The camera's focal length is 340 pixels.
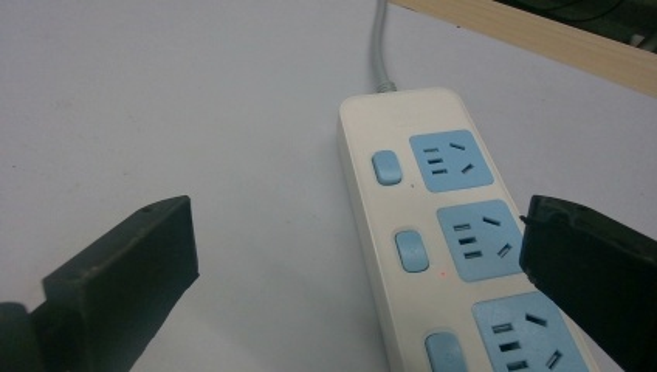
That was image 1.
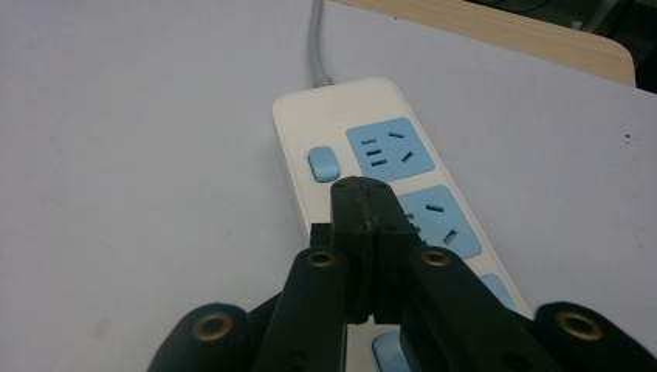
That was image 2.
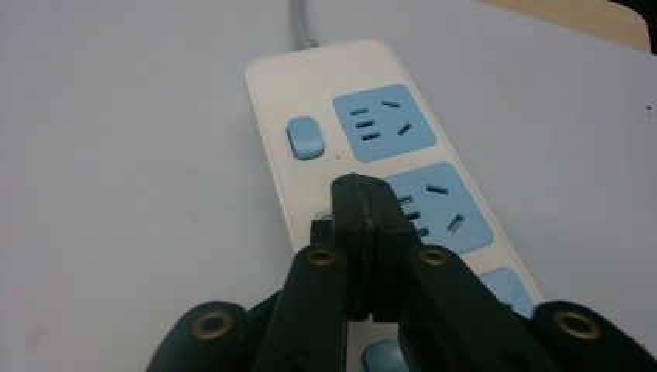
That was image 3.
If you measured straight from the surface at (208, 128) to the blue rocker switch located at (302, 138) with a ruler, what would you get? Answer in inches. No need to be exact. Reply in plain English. From the surface at (208, 128) to the blue rocker switch located at (302, 138) it is 3 inches.
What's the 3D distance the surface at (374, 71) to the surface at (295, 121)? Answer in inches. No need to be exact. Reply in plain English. Measured point to point, the surface at (374, 71) and the surface at (295, 121) are 2 inches apart.
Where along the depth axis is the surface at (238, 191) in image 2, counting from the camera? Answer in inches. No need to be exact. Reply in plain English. In camera coordinates, the surface at (238, 191) in image 2 has a depth of 7 inches.
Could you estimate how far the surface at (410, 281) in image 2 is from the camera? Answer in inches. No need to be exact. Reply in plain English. Along the camera's viewing axis, the surface at (410, 281) in image 2 is 3 inches out.
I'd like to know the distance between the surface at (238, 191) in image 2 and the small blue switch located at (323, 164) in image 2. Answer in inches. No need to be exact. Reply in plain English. In the real scene, the surface at (238, 191) in image 2 and the small blue switch located at (323, 164) in image 2 are separated by 2 inches, point to point.
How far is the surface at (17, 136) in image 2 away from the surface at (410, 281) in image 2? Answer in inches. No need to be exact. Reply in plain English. The vector from the surface at (17, 136) in image 2 to the surface at (410, 281) in image 2 has a length of 10 inches.
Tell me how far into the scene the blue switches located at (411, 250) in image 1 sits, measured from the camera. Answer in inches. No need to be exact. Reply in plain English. The camera is separated from the blue switches located at (411, 250) in image 1 by 6 inches.
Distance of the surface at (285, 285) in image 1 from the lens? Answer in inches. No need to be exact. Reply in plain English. In camera coordinates, the surface at (285, 285) in image 1 has a depth of 6 inches.
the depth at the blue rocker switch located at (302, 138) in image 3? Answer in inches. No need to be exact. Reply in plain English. From the lens, the blue rocker switch located at (302, 138) in image 3 is about 5 inches away.
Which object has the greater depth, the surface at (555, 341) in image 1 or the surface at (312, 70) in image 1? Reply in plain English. Of the pair the surface at (555, 341) in image 1 and the surface at (312, 70) in image 1, the one farther out is the surface at (312, 70) in image 1.
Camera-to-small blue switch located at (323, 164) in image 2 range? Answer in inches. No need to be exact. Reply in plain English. From where the picture was taken, the small blue switch located at (323, 164) in image 2 is about 6 inches away.
